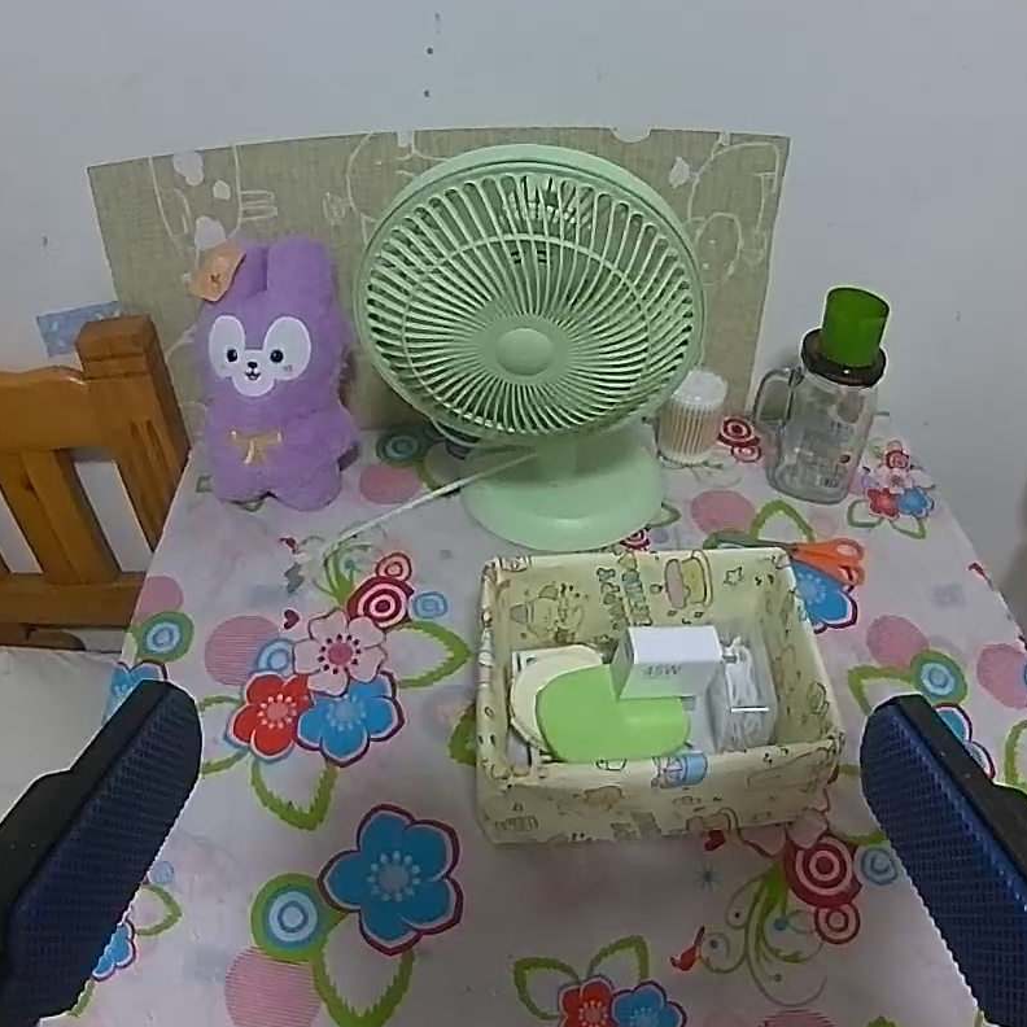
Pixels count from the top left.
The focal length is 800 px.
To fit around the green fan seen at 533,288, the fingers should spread twenty-one centimetres.
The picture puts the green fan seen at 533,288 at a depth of forty-four centimetres.
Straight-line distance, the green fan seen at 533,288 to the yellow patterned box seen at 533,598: twenty centimetres.
